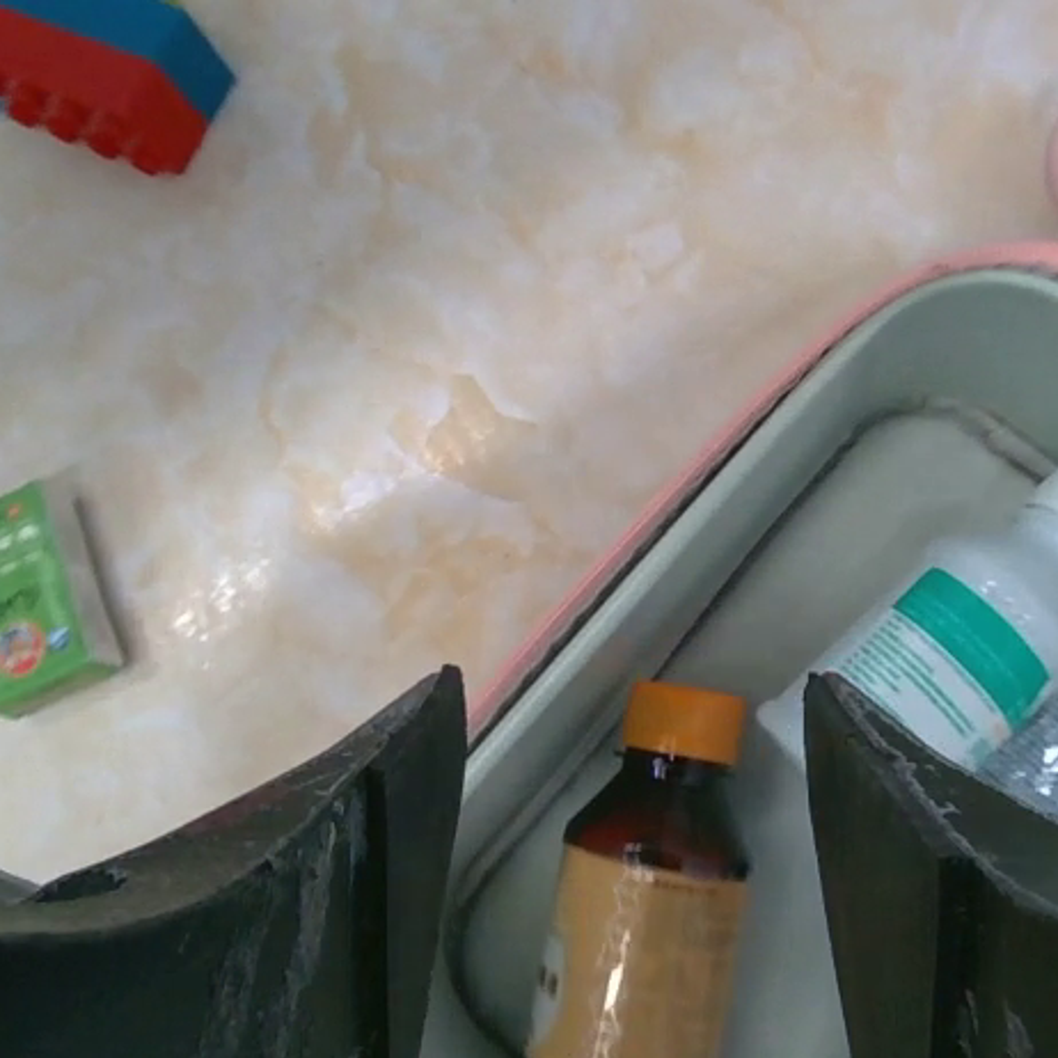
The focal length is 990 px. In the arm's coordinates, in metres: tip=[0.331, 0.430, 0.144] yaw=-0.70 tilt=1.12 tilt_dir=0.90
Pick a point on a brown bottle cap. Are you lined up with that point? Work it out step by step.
Brown bottle cap: at (683, 720)
Spot straight below the gripper: (662, 731)
Gap right in the picture ≈ 0.004 m
Gap up in the picture ≈ 0.002 m
Picture right, in the arm's axes = (cos(yaw), sin(yaw)) = (cos(-0.70), sin(-0.70)) = (0.765, -0.644)
Picture up, in the arm's axes = (-sin(yaw), cos(yaw)) = (0.644, 0.765)
Move = gap right × picture right + gap up × picture up = 0.004 × (0.765, -0.644) + 0.002 × (0.644, 0.765) = (0.004, -0.001) m
New position = tip + move = (0.331, 0.430) + (0.004, -0.001) = (0.335, 0.429) m
Distance to move = √(0.004² + (-0.001)²) = 0.004 m
Lined up (within 0.02 m)? 0.004 < 0.02, so yes
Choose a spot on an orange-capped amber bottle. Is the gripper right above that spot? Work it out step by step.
Orange-capped amber bottle: at (635, 972)
Spot straight below the gripper: (662, 731)
Gap right in the picture ≈ -0.006 m
Gap up in the picture ≈ -0.051 m
Picture right, in the arm's axes = (cos(yaw), sin(yaw)) = (cos(-0.70), sin(-0.70)) = (0.765, -0.644)
Picture up, in the arm's axes = (-sin(yaw), cos(yaw)) = (0.644, 0.765)
Move = gap right × picture right + gap up × picture up = -0.006 × (0.765, -0.644) + (-0.051) × (0.644, 0.765) = (-0.037, -0.035) m
New position = tip + move = (0.331, 0.430) + (-0.037, -0.035) = (0.294, 0.395) m
Distance to move = √((-0.037)² + (-0.035)²) = 0.051 m
Lined up (within 0.02 m)? 0.051 ≥ 0.02, so no
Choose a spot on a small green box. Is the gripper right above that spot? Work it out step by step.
Small green box: at (14, 555)
Spot straight below the gripper: (662, 731)
Gap right in the picture ≈ -0.184 m
Gap up in the picture ≈ 0.051 m
Picture right, in the arm's axes = (cos(yaw), sin(yaw)) = (cos(-0.70), sin(-0.70)) = (0.765, -0.644)
Picture up, in the arm's axes = (-sin(yaw), cos(yaw)) = (0.644, 0.765)
Move = gap right × picture right + gap up × picture up = -0.184 × (0.765, -0.644) + 0.051 × (0.644, 0.765) = (-0.108, 0.158) m
New position = tip + move = (0.331, 0.430) + (-0.108, 0.158) = (0.223, 0.588) m
Distance to move = √((-0.108)² + 0.158²) = 0.191 m
Lined up (within 0.02 m)? 0.191 ≥ 0.02, so no
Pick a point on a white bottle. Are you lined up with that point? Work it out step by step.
White bottle: at (960, 653)
Spot straight below the gripper: (662, 731)
Gap right in the picture ≈ 0.067 m
Gap up in the picture ≈ 0.016 m
Picture right, in the arm's axes = (cos(yaw), sin(yaw)) = (cos(-0.70), sin(-0.70)) = (0.765, -0.644)
Picture up, in the arm's axes = (-sin(yaw), cos(yaw)) = (0.644, 0.765)
Move = gap right × picture right + gap up × picture up = 0.067 × (0.765, -0.644) + 0.016 × (0.644, 0.765) = (0.062, -0.031) m
New position = tip + move = (0.331, 0.430) + (0.062, -0.031) = (0.393, 0.399) m
Distance to move = √(0.062² + (-0.031)²) = 0.069 m
Lined up (within 0.02 m)? 0.069 ≥ 0.02, so no
